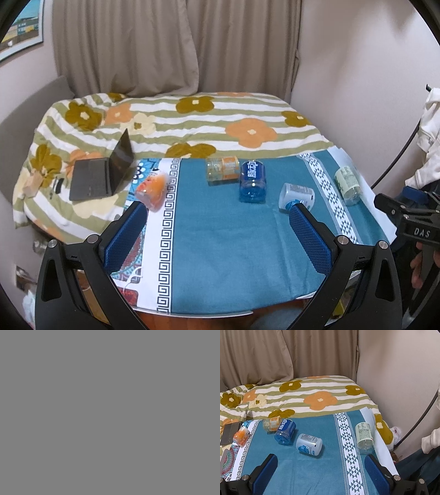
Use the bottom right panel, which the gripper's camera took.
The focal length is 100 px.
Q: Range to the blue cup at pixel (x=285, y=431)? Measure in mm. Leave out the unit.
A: 362
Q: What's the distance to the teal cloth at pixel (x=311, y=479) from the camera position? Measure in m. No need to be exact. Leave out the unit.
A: 0.30
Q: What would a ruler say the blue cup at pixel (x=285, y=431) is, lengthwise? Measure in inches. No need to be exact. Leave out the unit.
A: 4
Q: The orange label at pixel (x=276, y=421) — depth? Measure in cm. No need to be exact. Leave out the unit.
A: 41
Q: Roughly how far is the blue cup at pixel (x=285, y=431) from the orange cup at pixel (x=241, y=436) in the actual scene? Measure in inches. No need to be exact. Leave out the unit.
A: 9
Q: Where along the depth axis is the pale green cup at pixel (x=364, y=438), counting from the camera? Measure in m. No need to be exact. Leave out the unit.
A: 0.33
